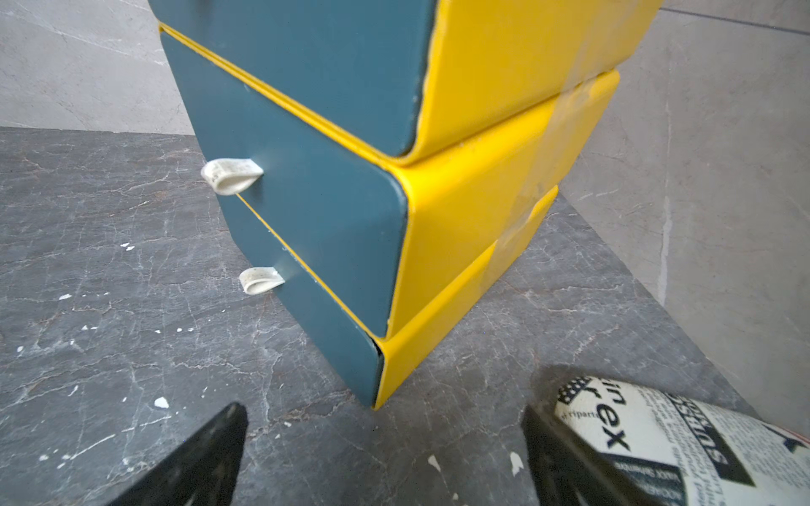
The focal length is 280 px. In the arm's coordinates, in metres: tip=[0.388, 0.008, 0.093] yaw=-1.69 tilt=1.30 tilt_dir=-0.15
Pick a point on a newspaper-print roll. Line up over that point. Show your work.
Newspaper-print roll: pixel (657, 442)
Where the gripper would land: (376, 479)
Error right in the image: about 0.140 m
Error up in the image: about 0.011 m
Image right, in the arm's axes = (cos(yaw), sin(yaw)) = (cos(-1.69), sin(-1.69)) = (-0.119, -0.993)
Image up, in the arm's axes = (-sin(yaw), cos(yaw)) = (0.993, -0.119)
Move = error right * image right + error up * image up = 0.140 * (-0.119, -0.993) + 0.011 * (0.993, -0.119) = (-0.006, -0.140) m
Goal = tip + move = (0.388, 0.008) + (-0.006, -0.140) = (0.382, -0.132) m
Distance to move = sqrt((-0.006)^2 + (-0.140)^2) = 0.140 m
Lined up before moving (within 0.02 m)? 0.140 >= 0.02, so no
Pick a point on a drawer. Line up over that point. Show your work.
Drawer: pixel (307, 175)
Where the gripper would land: (376, 479)
Error right in the image: about -0.035 m
Error up in the image: about 0.055 m
Image right, in the arm's axes = (cos(yaw), sin(yaw)) = (cos(-1.69), sin(-1.69)) = (-0.119, -0.993)
Image up, in the arm's axes = (-sin(yaw), cos(yaw)) = (0.993, -0.119)
Move = error right * image right + error up * image up = -0.035 * (-0.119, -0.993) + 0.055 * (0.993, -0.119) = (0.059, 0.028) m
Goal = tip + move = (0.388, 0.008) + (0.059, 0.028) = (0.447, 0.036) m
Distance to move = sqrt(0.059^2 + 0.028^2) = 0.065 m
Lined up before moving (within 0.02 m)? 0.065 >= 0.02, so no
